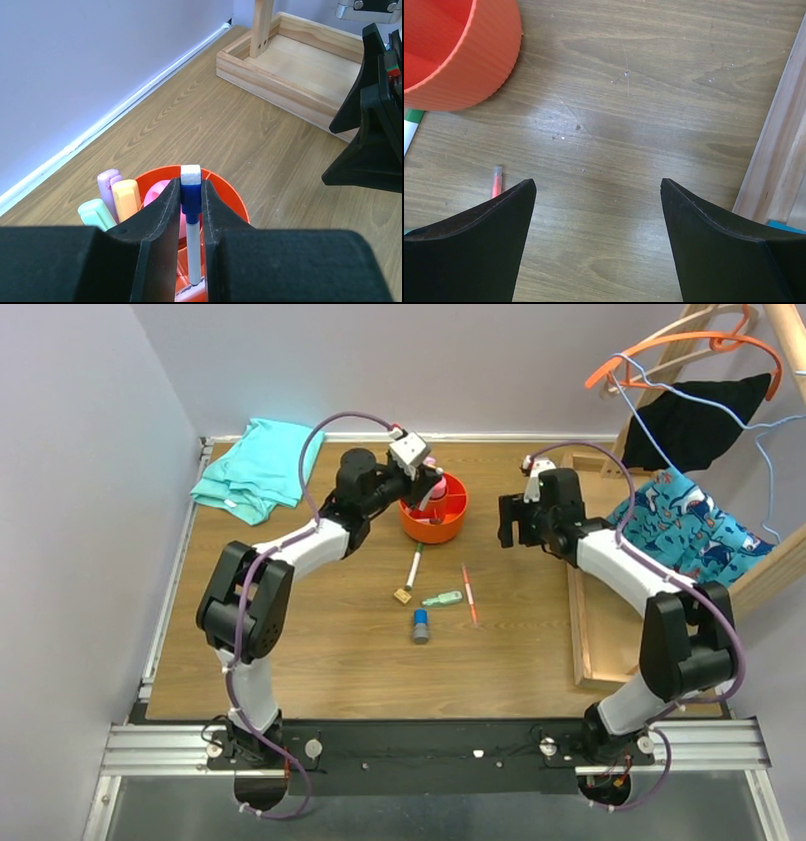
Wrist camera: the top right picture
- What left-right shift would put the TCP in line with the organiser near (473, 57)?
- Around 8.4 centimetres to the left.
